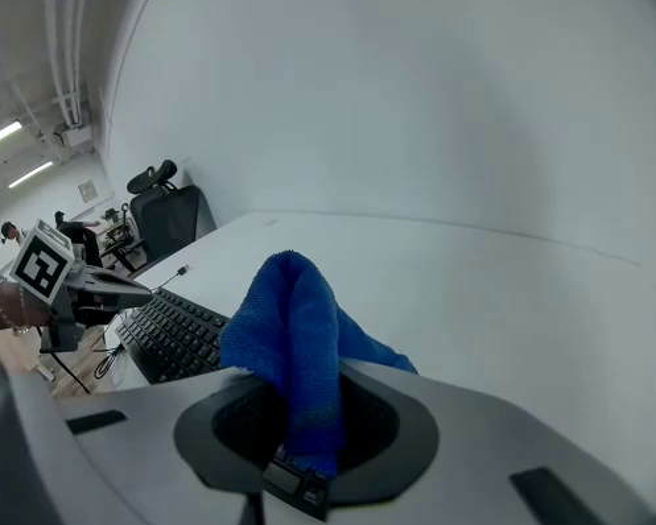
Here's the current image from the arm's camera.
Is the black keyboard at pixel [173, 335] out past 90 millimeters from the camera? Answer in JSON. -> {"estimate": true}
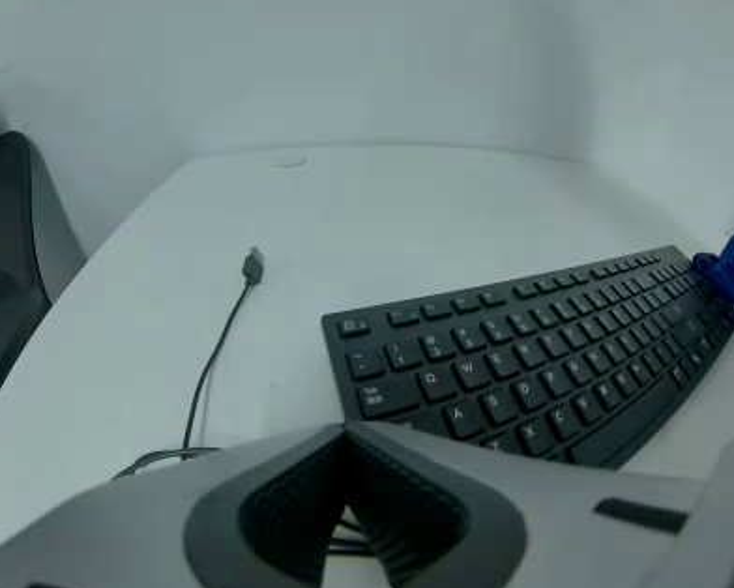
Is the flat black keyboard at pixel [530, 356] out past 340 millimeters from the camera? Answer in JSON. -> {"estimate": false}
